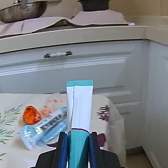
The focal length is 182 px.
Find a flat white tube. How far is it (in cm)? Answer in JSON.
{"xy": [80, 105], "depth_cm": 14.4}
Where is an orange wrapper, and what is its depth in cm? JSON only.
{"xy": [32, 114], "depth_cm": 38.9}
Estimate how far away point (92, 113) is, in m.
0.431
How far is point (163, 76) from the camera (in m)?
0.688
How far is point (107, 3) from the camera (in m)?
0.941
